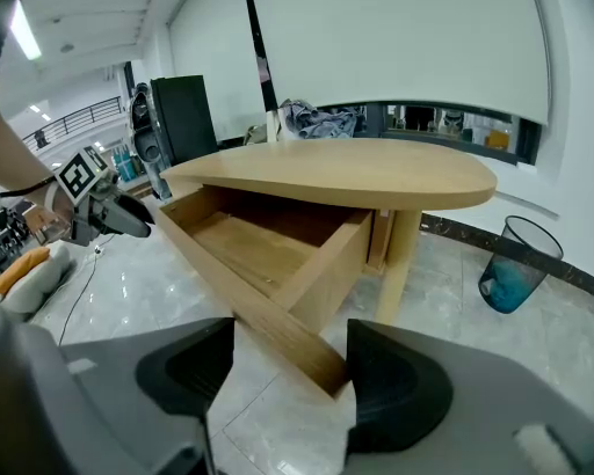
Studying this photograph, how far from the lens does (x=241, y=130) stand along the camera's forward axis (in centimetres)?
150.2

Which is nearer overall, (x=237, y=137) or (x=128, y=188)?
(x=237, y=137)

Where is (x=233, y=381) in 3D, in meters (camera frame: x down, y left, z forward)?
(0.373, 0.157, 0.359)

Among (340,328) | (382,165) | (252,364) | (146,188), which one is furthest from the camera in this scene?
(146,188)

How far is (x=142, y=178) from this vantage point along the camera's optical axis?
109.36 inches

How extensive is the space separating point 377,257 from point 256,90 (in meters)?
1.611

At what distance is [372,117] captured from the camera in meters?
0.848

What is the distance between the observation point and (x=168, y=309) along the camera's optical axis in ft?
1.822

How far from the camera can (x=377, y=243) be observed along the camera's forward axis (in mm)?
189

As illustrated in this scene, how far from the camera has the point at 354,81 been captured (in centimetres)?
76.6

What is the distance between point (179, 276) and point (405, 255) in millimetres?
871

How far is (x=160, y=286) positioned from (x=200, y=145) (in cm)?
104.1

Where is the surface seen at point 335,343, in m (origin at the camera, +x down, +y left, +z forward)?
(0.286, -0.106, 0.427)

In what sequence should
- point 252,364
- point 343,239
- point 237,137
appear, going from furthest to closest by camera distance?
1. point 237,137
2. point 252,364
3. point 343,239

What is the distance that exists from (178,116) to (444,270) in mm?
1742

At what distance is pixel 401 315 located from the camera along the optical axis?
18.20 inches

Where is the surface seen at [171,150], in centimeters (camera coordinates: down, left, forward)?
(-61.2, 87.6, 96.8)

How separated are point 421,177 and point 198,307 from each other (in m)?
0.711

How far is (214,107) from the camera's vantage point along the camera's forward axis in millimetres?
1557

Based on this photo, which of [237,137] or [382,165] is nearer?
[382,165]

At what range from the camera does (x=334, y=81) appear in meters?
0.834

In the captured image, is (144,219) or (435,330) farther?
(435,330)

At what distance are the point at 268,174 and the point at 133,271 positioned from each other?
1.087m
